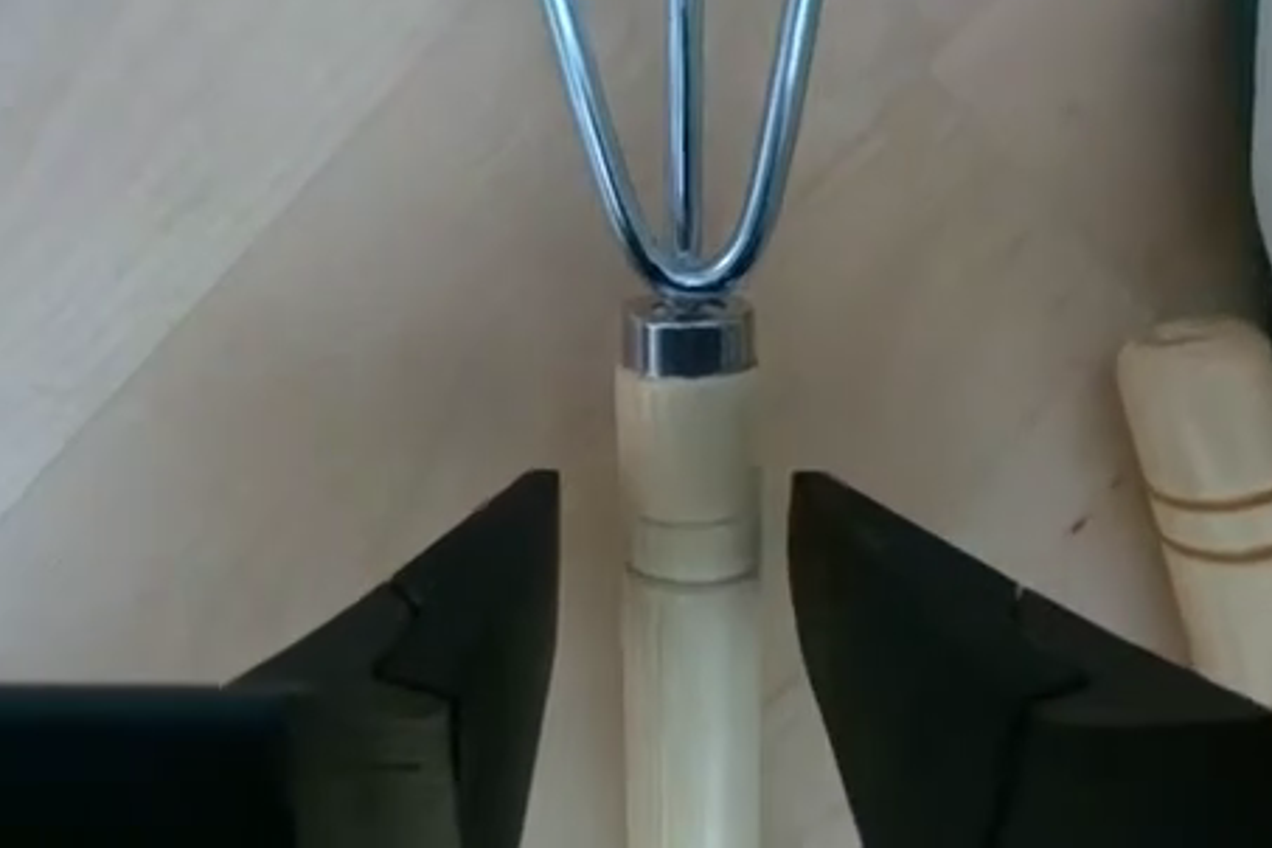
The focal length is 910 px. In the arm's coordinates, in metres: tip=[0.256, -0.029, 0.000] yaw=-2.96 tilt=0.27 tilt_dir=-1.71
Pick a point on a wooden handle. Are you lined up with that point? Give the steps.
Wooden handle: pixel (686, 512)
Where the gripper would land: (670, 510)
Offset right in the picture: about 0.000 m
Offset up in the picture: about 0.002 m
Picture right, in the arm's axes = (cos(yaw), sin(yaw)) = (cos(-2.96), sin(-2.96)) = (-0.984, -0.181)
Picture up, in the arm's axes = (-sin(yaw), cos(yaw)) = (0.181, -0.984)
Move = offset right * picture right + offset up * picture up = 0.000 * (-0.984, -0.181) + 0.002 * (0.181, -0.984) = (0.000, -0.002) m
New position = tip + move = (0.256, -0.029) + (0.000, -0.002) = (0.256, -0.031) m
Distance to move = sqrt(0.000^2 + (-0.002)^2) = 0.002 m
Lined up (within 0.02 m)? 0.002 < 0.02, so yes
